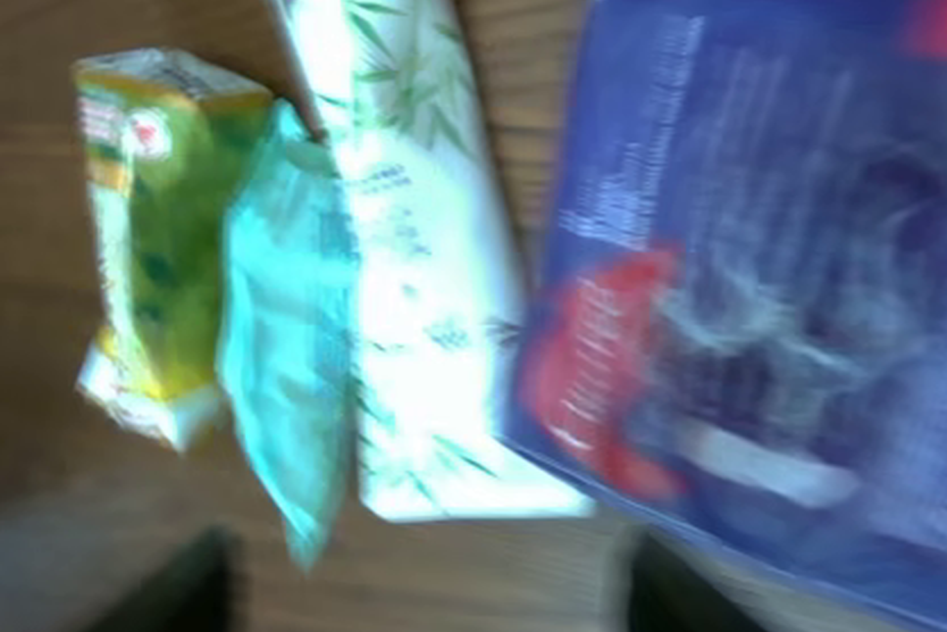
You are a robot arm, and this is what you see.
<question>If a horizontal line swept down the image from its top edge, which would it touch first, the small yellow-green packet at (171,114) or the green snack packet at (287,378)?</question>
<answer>the small yellow-green packet</answer>
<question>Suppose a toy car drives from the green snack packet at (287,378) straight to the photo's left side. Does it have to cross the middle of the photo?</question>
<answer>no</answer>
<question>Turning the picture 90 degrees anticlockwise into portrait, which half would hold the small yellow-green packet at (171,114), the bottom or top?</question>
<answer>bottom</answer>
